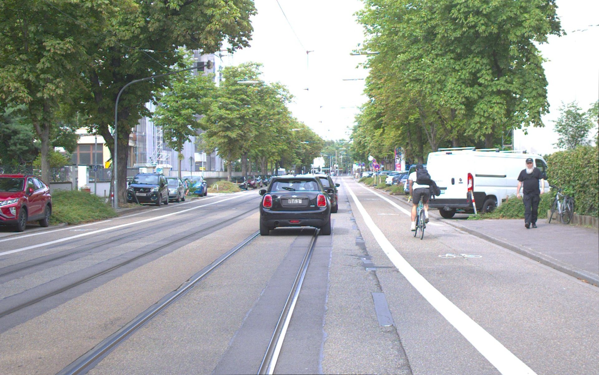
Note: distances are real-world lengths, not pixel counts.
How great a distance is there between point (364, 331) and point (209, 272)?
6.42 meters

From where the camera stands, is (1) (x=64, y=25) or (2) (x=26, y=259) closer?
(2) (x=26, y=259)

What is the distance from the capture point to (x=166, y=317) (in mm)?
11251

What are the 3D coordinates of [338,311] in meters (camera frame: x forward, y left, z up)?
(11.60, -0.45, -1.38)

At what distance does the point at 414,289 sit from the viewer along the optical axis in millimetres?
13920

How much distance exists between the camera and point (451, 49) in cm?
4579

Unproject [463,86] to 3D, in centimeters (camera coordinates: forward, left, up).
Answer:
(4417, -685, 398)

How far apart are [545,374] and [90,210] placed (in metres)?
30.9

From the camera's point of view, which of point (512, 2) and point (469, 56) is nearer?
point (512, 2)

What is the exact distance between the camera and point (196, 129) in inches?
2576

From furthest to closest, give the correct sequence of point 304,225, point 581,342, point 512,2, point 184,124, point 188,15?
point 184,124 > point 188,15 > point 512,2 > point 304,225 > point 581,342

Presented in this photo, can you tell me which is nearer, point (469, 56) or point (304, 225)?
point (304, 225)

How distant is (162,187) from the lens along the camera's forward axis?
53.4 m

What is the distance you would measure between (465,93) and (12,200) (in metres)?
20.8

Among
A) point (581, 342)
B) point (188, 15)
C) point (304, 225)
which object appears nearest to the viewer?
point (581, 342)

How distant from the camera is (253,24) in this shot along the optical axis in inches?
1686

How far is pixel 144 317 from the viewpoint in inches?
445

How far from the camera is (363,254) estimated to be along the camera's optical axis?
19952 mm

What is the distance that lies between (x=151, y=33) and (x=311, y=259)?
27918 millimetres

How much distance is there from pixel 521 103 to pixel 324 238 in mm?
24705

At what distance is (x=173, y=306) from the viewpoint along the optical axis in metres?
12.4

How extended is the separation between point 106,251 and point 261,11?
86.5ft

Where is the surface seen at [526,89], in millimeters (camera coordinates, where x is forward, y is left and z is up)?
(44289, -9476, 3867)
